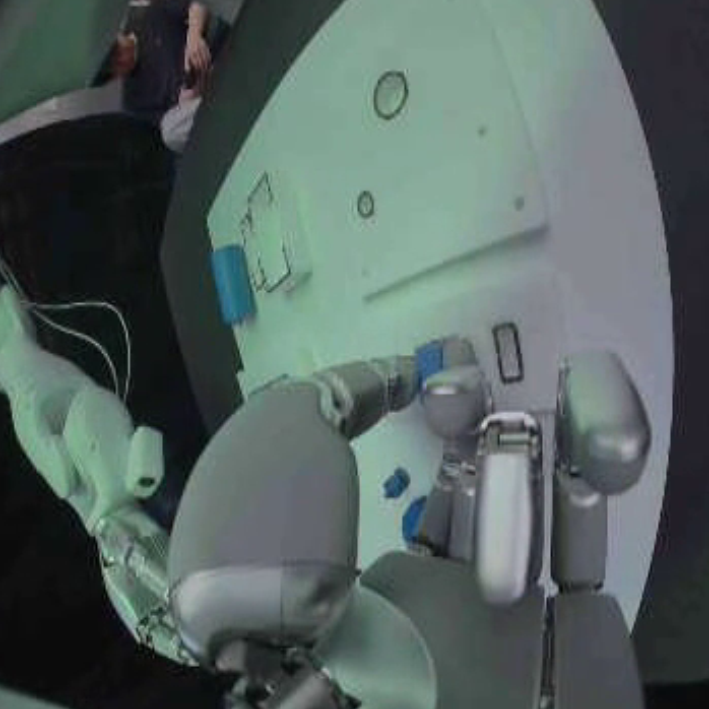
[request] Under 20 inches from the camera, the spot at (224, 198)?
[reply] yes
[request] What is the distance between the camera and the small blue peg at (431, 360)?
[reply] approximately 4.8 inches
